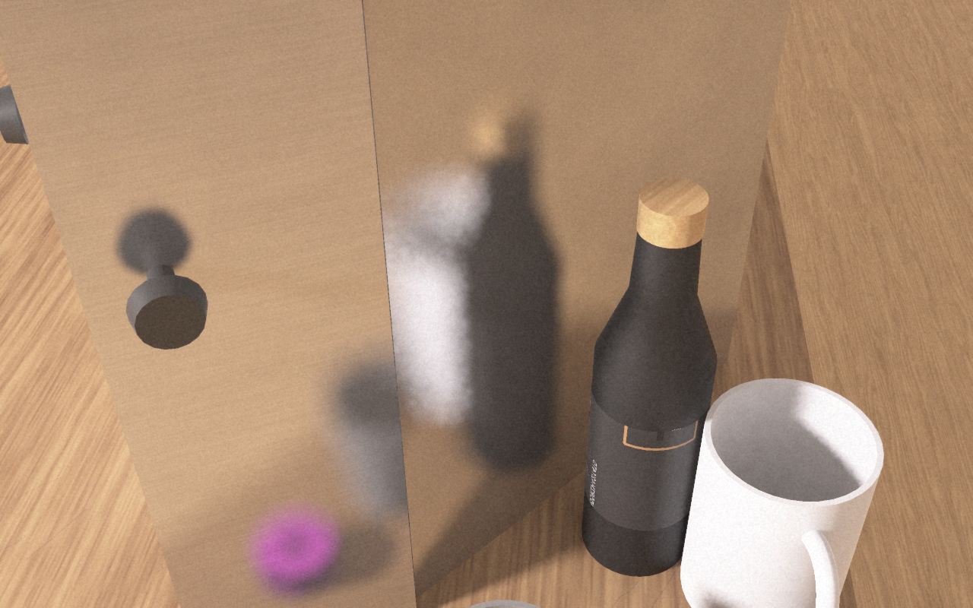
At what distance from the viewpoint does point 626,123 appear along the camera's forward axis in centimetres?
51.4

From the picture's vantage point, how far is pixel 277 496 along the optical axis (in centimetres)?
48.5

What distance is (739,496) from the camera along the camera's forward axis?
50.2cm

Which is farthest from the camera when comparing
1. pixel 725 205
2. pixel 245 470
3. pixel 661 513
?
pixel 725 205

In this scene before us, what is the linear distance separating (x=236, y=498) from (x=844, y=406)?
0.974ft

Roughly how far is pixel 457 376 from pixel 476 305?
0.126 feet

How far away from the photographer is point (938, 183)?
200.0cm

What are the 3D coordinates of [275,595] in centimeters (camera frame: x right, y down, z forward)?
(-10.3, 14.2, 52.7)

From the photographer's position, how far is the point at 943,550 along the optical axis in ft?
4.469

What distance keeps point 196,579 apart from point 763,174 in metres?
0.594

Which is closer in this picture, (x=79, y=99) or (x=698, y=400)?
(x=79, y=99)

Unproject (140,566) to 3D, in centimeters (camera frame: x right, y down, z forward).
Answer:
(-19.4, 14.7, 60.5)

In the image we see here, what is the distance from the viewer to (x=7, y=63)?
330mm

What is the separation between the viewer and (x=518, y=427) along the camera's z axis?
1.893ft

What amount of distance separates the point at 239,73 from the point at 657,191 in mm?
198

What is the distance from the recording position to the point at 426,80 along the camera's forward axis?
40.8 centimetres

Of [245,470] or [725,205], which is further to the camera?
[725,205]

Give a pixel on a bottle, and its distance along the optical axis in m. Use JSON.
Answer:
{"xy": [651, 391], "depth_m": 0.507}
